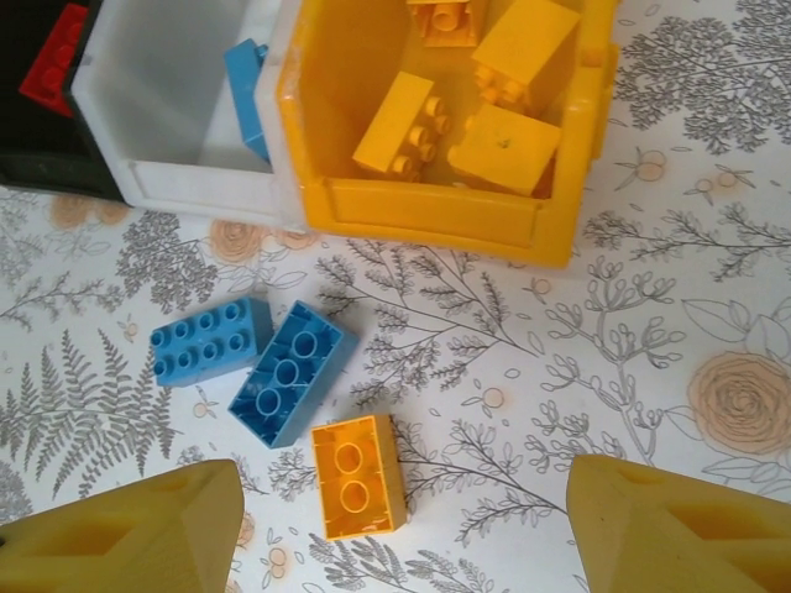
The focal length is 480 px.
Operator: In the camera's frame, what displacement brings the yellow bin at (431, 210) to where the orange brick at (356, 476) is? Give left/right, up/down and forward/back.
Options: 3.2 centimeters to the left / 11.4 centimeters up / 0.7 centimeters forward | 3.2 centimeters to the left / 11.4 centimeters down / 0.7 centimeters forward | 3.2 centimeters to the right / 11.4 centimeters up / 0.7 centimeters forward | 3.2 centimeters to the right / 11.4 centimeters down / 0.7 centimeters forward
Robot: 3.2 centimeters to the left / 11.4 centimeters down / 0.7 centimeters forward
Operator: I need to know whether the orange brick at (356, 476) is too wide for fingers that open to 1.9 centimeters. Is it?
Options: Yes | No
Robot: Yes
